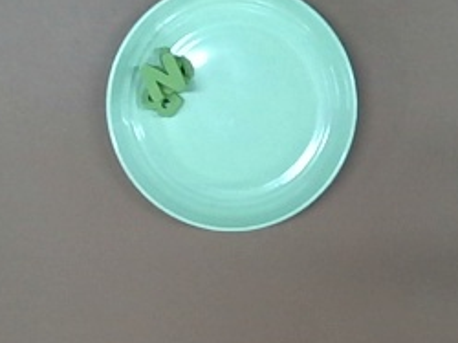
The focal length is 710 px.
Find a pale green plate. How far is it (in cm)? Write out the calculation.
Location: (255, 142)
Edge pixels: (107, 105), (356, 105)
Apparent size = 356 - 107 = 249 px
Real size ≈ 19.9 cm
Distance = focal length × real size / apparent size = 710 × 19.9 / 249 = 56.7 cm
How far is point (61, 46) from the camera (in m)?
0.590
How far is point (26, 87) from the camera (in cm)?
59.8
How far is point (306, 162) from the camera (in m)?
0.586
